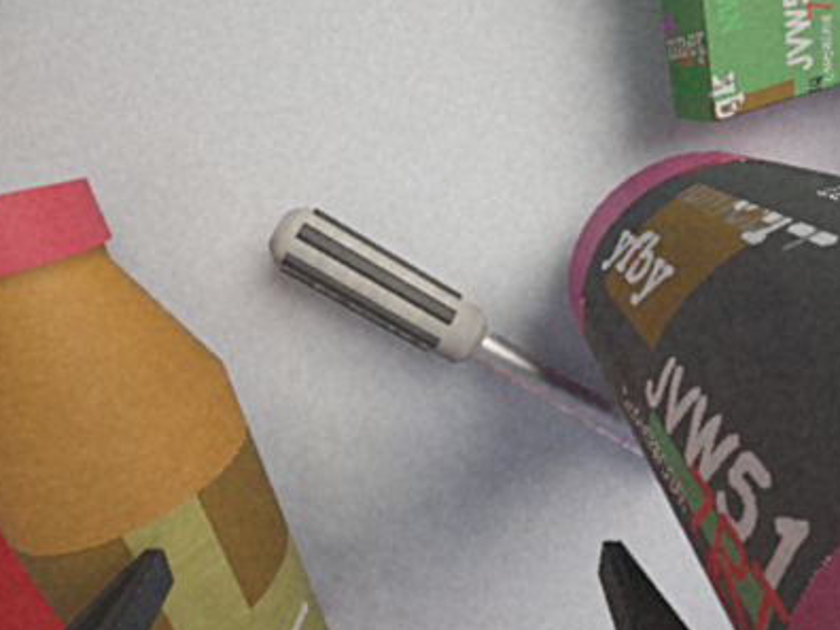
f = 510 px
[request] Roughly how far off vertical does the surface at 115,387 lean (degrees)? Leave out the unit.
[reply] 36
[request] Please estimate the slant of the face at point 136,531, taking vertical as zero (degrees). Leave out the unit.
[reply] 57
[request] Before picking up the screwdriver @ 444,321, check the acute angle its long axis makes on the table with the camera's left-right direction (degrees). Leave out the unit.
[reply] 31
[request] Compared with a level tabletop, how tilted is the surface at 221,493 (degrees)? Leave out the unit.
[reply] 69
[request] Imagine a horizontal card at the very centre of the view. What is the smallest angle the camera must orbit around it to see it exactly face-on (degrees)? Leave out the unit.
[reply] 24
